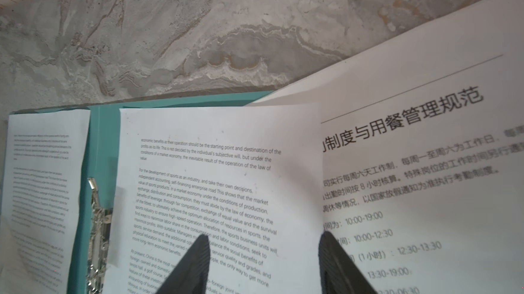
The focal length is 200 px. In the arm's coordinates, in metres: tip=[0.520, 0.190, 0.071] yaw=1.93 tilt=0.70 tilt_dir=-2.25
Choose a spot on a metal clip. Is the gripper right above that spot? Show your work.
Metal clip: pixel (102, 214)
Where the gripper would land: (285, 217)
Error right in the image ≈ -0.181 m
Error up in the image ≈ -0.013 m
Image right, in the arm's axes = (cos(yaw), sin(yaw)) = (cos(1.93), sin(1.93)) = (-0.352, 0.936)
Image up, in the arm's axes = (-sin(yaw), cos(yaw)) = (-0.936, -0.352)
Move = error right * image right + error up * image up = -0.181 * (-0.352, 0.936) + (-0.013) * (-0.936, -0.352) = (0.076, -0.165) m
New position = tip + move = (0.520, 0.190) + (0.076, -0.165) = (0.596, 0.025) m
Distance to move = sqrt(0.076^2 + (-0.165)^2) = 0.182 m
Lined up (within 0.02 m)? 0.182 >= 0.02, so no
